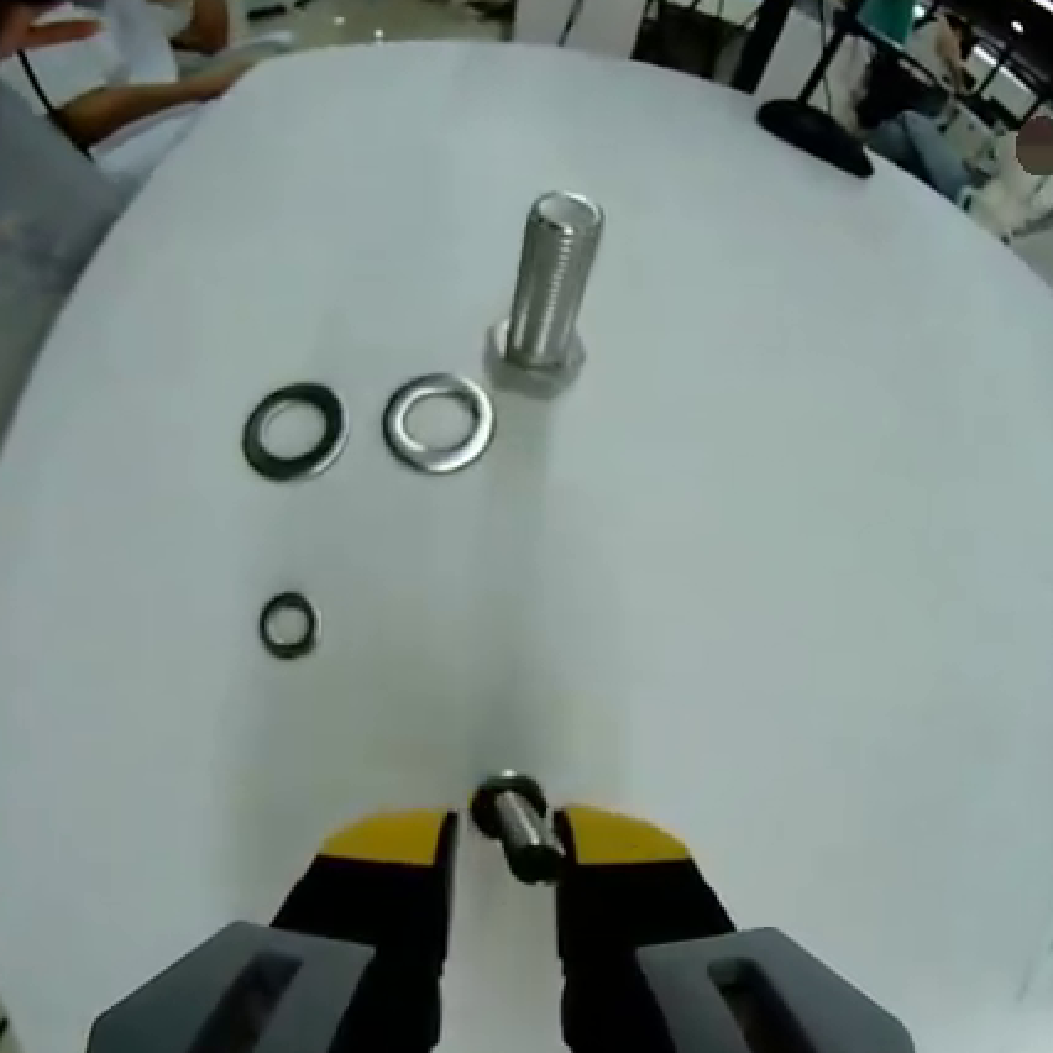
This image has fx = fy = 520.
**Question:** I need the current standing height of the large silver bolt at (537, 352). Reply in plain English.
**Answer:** It's 0.065 meters tall.

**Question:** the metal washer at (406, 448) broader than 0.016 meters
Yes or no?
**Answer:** yes

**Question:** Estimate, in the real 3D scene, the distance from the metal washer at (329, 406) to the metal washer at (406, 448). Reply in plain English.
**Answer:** The distance is about 0.030 meters.

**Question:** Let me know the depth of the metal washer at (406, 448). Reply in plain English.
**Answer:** About 0.154 meters.

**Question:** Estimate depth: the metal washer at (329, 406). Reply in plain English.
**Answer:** I'd say 0.156 meters.

